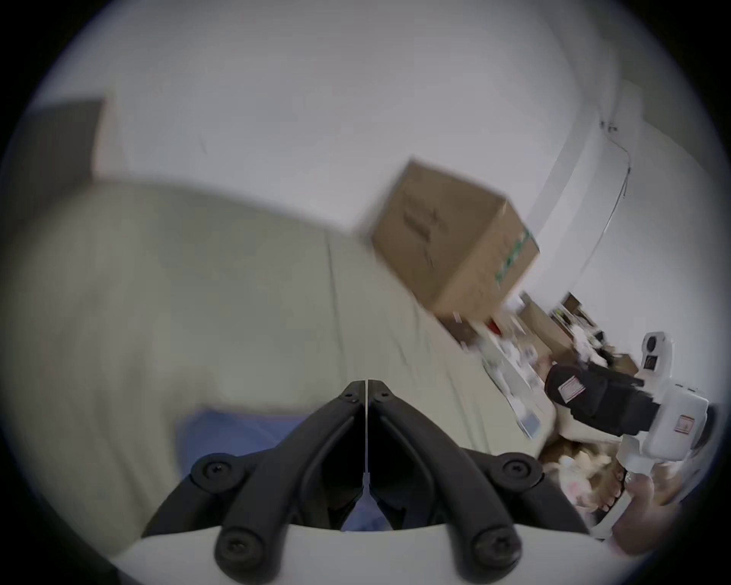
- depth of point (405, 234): 96 cm
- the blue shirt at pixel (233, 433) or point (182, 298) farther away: point (182, 298)
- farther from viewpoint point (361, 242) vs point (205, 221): point (361, 242)
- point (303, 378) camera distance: 32 cm
